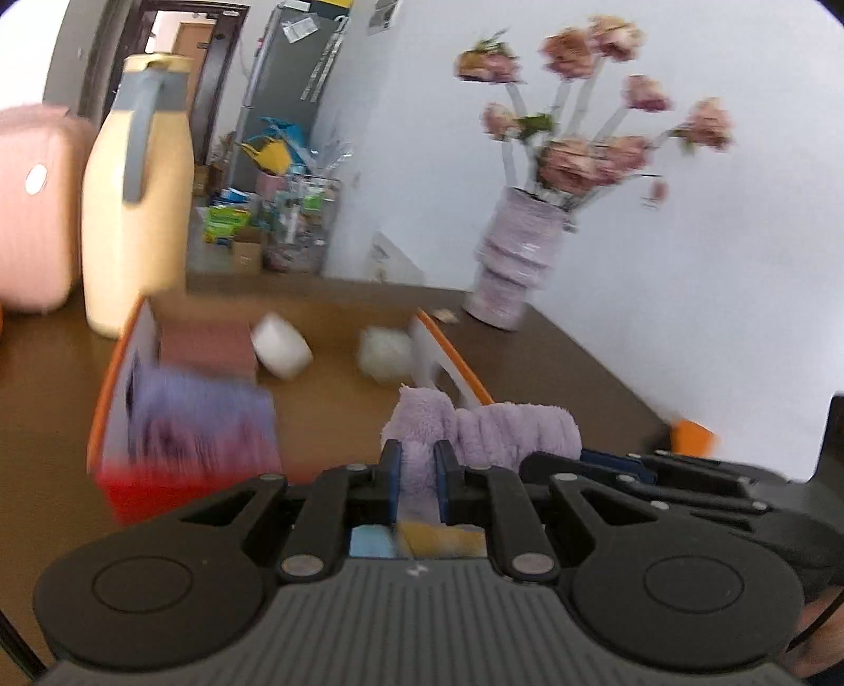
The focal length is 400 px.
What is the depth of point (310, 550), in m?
0.061
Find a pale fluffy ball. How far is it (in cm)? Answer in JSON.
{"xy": [385, 351], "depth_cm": 43.8}
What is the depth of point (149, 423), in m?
0.248
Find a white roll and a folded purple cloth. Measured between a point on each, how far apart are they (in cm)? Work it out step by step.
White roll: at (283, 351), depth ≈ 38.1 cm
Folded purple cloth: at (201, 417), depth ≈ 27.8 cm
Offset in the image plane ≈ 6.4 cm
Depth offset = 38.1 - 27.8 = 10.3 cm
Total distance = √(offset in the image plane² + depth offset²) = √(6.4² + 10.3²) = 12.1 cm
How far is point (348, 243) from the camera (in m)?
1.890
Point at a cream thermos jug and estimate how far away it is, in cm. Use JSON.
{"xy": [137, 201], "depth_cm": 28.7}
